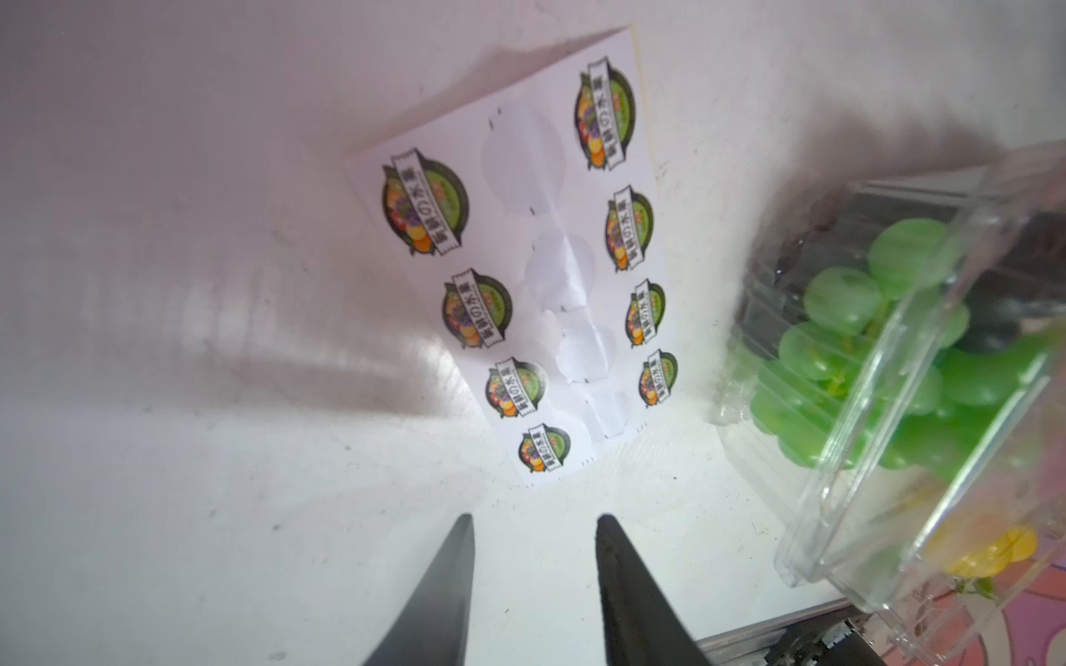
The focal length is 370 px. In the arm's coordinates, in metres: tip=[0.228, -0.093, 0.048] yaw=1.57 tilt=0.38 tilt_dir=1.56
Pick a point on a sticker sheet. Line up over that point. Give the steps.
Sticker sheet: at (508, 200)
Going straight down, the gripper lands at: (494, 437)
Offset right in the image ≈ 0.007 m
Offset up in the image ≈ 0.072 m
Image right, in the arm's axes = (cos(yaw), sin(yaw)) = (cos(1.57), sin(1.57)) = (0.001, 1.000)
Image up, in the arm's axes = (-sin(yaw), cos(yaw)) = (-1.000, 0.001)
Move = offset right * image right + offset up * image up = 0.007 * (0.001, 1.000) + 0.072 * (-1.000, 0.001) = (-0.072, 0.007) m
Target = tip + move = (0.228, -0.093) + (-0.072, 0.007) = (0.156, -0.086) m
Distance to move = sqrt((-0.072)^2 + 0.007^2) = 0.072 m
Already lined up (within 0.02 m)? 0.072 >= 0.02, so no
